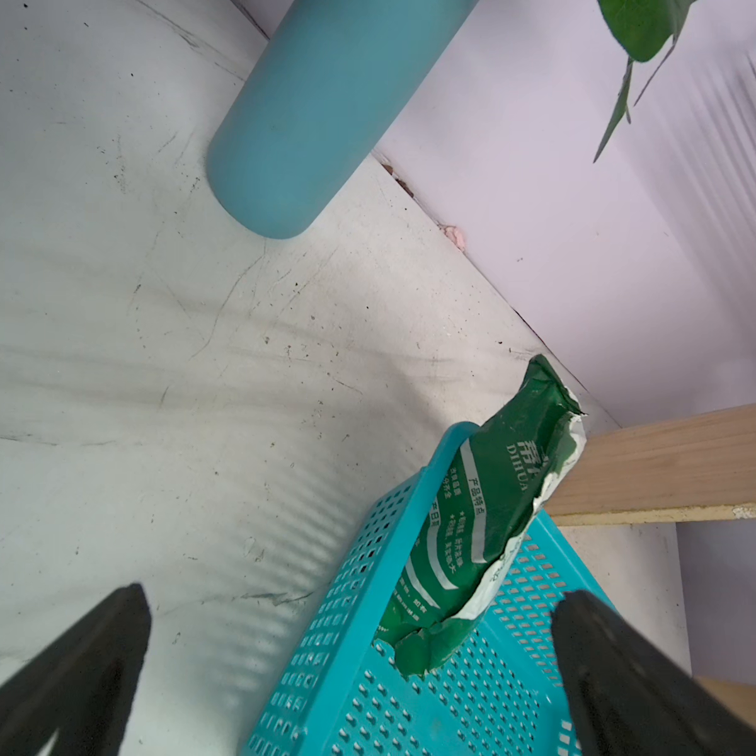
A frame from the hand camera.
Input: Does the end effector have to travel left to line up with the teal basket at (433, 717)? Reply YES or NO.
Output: NO
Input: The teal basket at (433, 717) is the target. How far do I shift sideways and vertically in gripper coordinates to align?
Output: Go 5.9cm right and 28.8cm down.
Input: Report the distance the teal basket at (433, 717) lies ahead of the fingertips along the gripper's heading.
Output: 12.0cm from the fingertips.
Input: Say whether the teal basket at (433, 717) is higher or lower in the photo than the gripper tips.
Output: In the photo, the teal basket at (433, 717) appears lower than the gripper tips.
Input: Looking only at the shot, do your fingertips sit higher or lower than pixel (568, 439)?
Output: The fingertips are lower in the shot.
